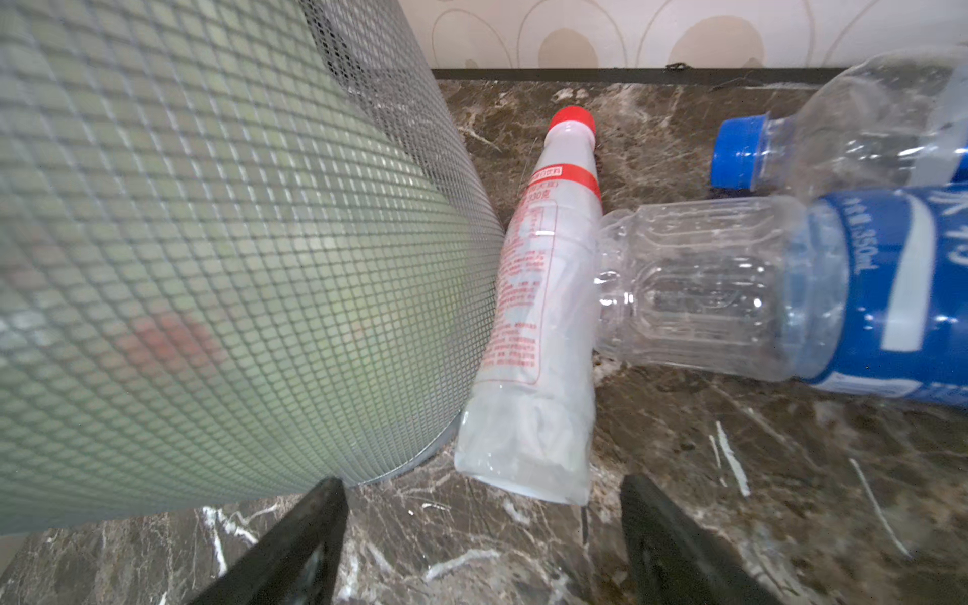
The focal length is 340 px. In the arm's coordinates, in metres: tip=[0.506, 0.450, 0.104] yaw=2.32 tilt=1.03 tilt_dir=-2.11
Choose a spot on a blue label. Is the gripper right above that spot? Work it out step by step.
Blue label: pixel (869, 293)
Going straight down, the gripper lands at: (510, 492)
Error right in the image ≈ 0.109 m
Error up in the image ≈ 0.045 m
Image right, in the arm's axes = (cos(yaw), sin(yaw)) = (cos(2.32), sin(2.32)) = (-0.681, 0.732)
Image up, in the arm's axes = (-sin(yaw), cos(yaw)) = (-0.732, -0.681)
Move = error right × image right + error up × image up = 0.109 × (-0.681, 0.732) + 0.045 × (-0.732, -0.681) = (-0.107, 0.049) m
Goal = tip + move = (0.506, 0.450) + (-0.107, 0.049) = (0.399, 0.499) m
Length of the move = √((-0.107)² + 0.049²) = 0.118 m
Lined up (within 0.02 m)? 0.118 ≥ 0.02, so no
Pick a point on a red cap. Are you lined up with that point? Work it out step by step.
Red cap: pixel (573, 117)
Going straight down, the gripper lands at: (510, 492)
Error right in the image ≈ 0.041 m
Error up in the image ≈ 0.185 m
Image right, in the arm's axes = (cos(yaw), sin(yaw)) = (cos(2.32), sin(2.32)) = (-0.681, 0.732)
Image up, in the arm's axes = (-sin(yaw), cos(yaw)) = (-0.732, -0.681)
Move = error right × image right + error up × image up = 0.041 × (-0.681, 0.732) + 0.185 × (-0.732, -0.681) = (-0.163, -0.096) m
Goal = tip + move = (0.506, 0.450) + (-0.163, -0.096) = (0.343, 0.354) m
Length of the move = √((-0.163)² + (-0.096)²) = 0.189 m
Lined up (within 0.02 m)? 0.189 ≥ 0.02, so no
